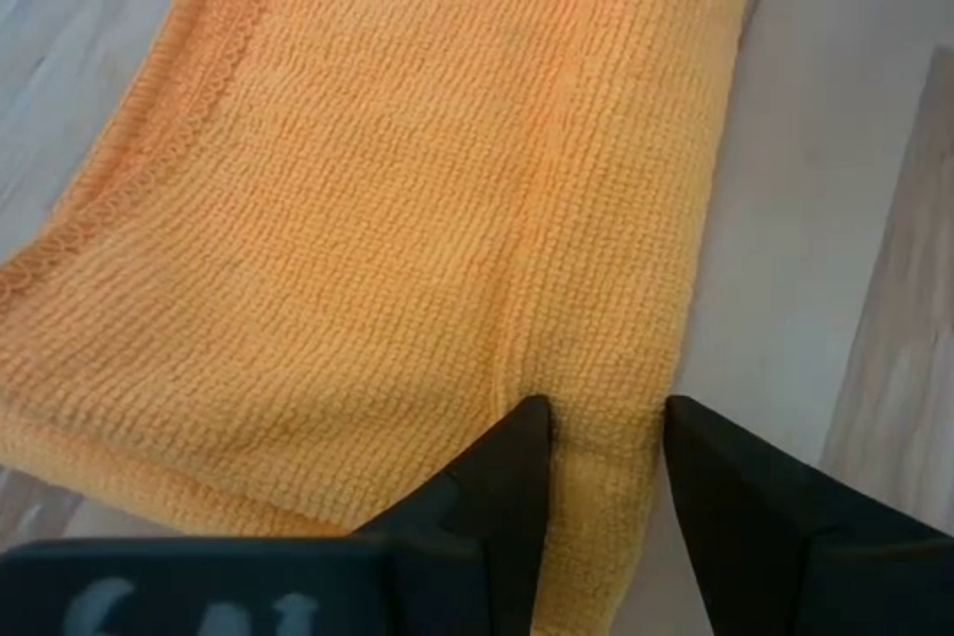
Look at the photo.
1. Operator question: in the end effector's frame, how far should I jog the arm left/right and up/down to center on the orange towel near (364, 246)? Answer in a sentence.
To line the gripper up with the orange towel near (364, 246) in its own frame, it should move 4.8 cm to the left and 3.0 cm up.
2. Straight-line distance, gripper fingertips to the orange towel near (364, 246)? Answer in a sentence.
Distance from the claw tips to the orange towel near (364, 246) is estimated at 6.0 cm.
